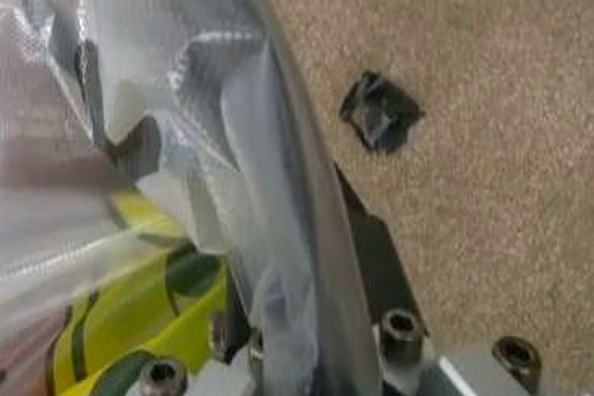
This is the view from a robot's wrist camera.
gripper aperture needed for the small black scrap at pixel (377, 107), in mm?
57 mm
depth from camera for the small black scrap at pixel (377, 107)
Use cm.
44.0 cm
